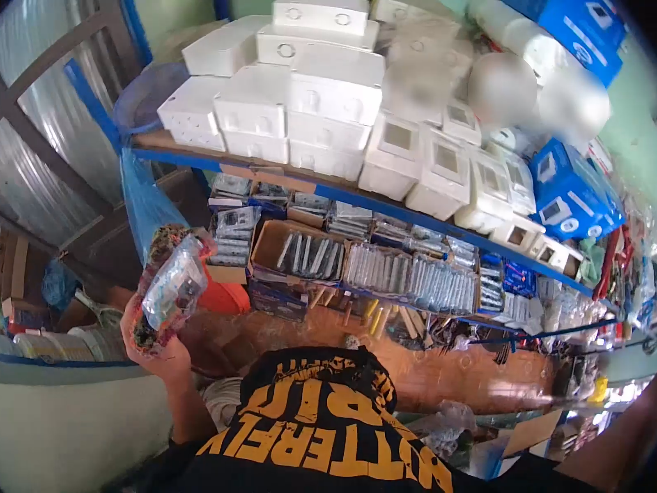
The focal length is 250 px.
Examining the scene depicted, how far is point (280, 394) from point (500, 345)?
1592 mm

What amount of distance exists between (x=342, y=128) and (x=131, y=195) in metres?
0.451

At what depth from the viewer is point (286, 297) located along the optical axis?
1.204 meters

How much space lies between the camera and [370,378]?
46.6 centimetres

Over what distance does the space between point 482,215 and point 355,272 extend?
0.517 meters

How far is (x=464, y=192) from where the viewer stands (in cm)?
28.9

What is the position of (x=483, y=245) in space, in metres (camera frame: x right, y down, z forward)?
(0.259, -0.003, 0.367)

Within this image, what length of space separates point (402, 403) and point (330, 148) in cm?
160.5

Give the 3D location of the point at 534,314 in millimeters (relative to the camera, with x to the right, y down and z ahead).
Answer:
(891, 279, 785)

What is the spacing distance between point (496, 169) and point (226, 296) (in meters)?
1.129

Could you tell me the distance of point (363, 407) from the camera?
30.9 centimetres

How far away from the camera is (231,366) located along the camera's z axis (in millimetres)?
1257

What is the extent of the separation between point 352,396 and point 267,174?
355mm

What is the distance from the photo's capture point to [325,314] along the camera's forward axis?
4.903 feet

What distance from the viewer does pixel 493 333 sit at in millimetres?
1297

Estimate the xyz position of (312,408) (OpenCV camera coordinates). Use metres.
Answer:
(-0.019, 0.230, 0.308)

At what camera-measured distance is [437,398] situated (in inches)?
53.18

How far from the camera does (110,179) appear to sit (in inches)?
30.45
